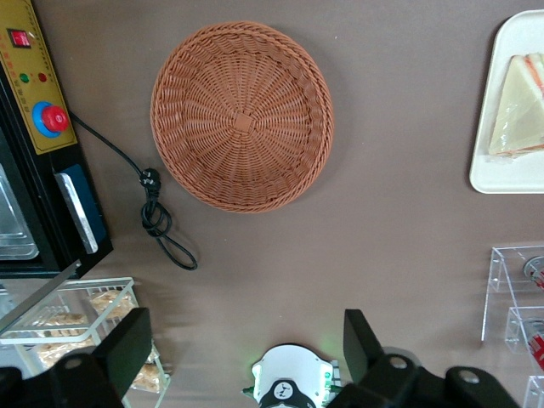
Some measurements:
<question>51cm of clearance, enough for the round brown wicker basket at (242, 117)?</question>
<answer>yes</answer>
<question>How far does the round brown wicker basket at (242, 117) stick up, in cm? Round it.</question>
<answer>6</answer>
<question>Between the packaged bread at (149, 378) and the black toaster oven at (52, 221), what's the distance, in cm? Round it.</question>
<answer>47</answer>
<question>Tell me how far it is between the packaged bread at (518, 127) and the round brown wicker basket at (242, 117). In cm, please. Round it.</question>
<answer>41</answer>
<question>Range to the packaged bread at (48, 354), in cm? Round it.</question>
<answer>68</answer>
